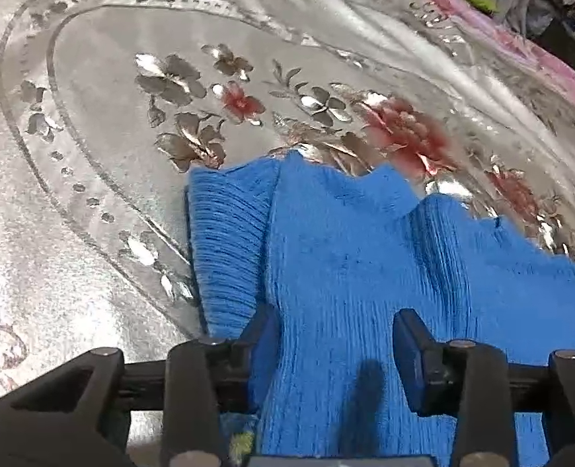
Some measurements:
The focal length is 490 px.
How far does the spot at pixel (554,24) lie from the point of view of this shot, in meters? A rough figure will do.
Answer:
1.58 meters.
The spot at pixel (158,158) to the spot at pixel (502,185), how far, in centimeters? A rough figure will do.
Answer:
33 centimeters.
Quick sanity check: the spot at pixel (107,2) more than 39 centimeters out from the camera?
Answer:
No.
